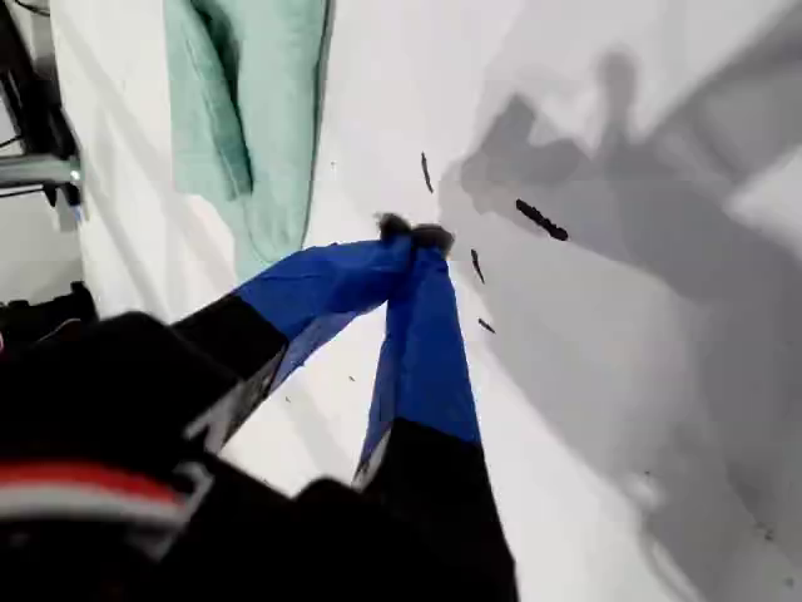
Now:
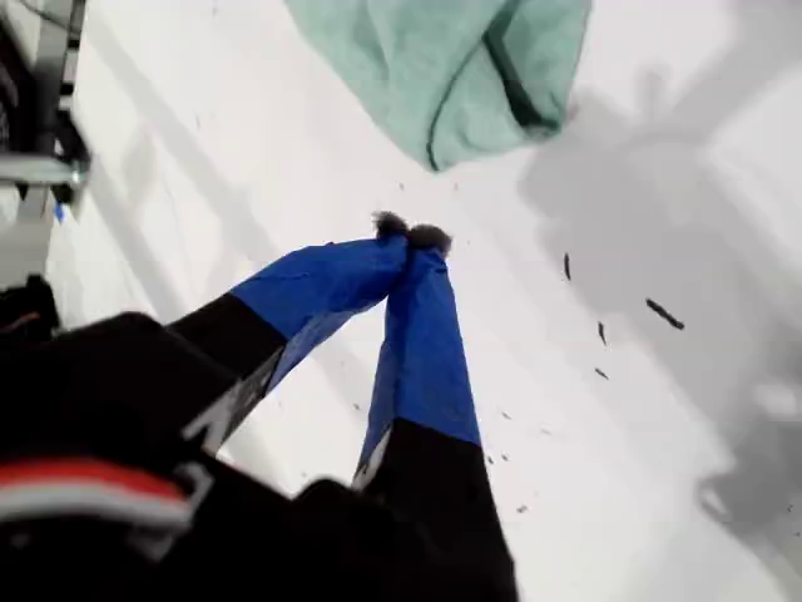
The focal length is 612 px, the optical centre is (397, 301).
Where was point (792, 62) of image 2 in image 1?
out of view
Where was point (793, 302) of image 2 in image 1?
[657, 189]
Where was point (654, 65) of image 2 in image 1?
out of view
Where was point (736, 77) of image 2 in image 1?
out of view
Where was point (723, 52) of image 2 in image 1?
out of view
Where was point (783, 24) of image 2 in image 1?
out of view
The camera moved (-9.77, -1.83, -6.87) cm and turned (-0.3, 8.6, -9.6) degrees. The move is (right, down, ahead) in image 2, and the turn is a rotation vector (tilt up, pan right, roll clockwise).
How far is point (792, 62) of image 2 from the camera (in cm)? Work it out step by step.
Same point in image 1: out of view, so can't triangulate
Estimated depth ≈ 20.8 cm
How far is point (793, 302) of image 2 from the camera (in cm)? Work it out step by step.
Same point in image 1: (657, 189)
Lens distortion: small
With the camera's turn undone = (657, 189) rotated by (0.3, -8.6, 9.6) degrees = (569, 227)
Shift in x = 569 - 793 = -224 px
Pixels from centre = 569 - 397 = 172 px
Depth = (focal length × move right - pixels from centre × move ahead) / shift = (612 × (-9.77) - 172 × (-6.87)) / (-224) = (-5979.24 - (-1181.64)) / (-224) = -4797.6 / (-224) = 21.4 cm
